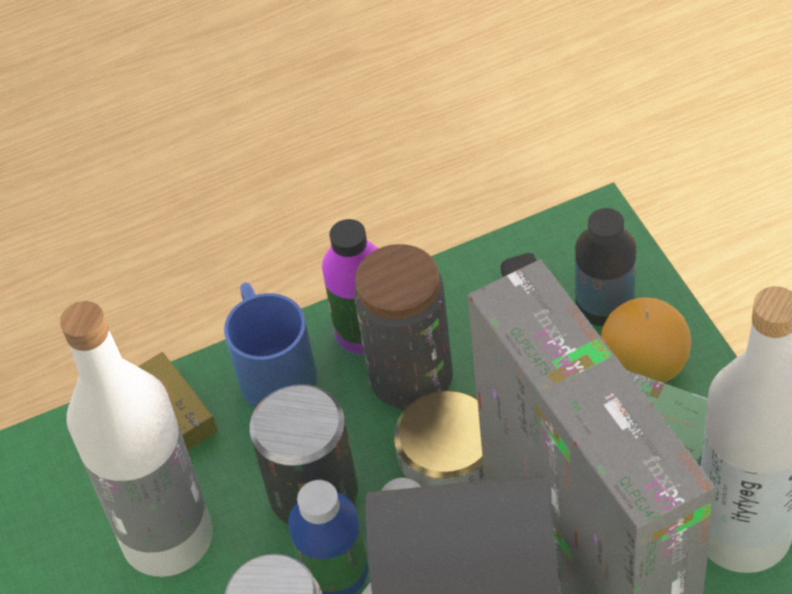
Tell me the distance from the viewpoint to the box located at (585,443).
1.11m.

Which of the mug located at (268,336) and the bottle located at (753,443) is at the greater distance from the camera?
The mug.

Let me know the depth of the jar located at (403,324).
1.37m.

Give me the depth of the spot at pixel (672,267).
1.54m.

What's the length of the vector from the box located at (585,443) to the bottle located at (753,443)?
0.16m.

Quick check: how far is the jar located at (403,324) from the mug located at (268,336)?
0.18m.

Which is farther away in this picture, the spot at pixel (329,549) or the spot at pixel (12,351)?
The spot at pixel (12,351).

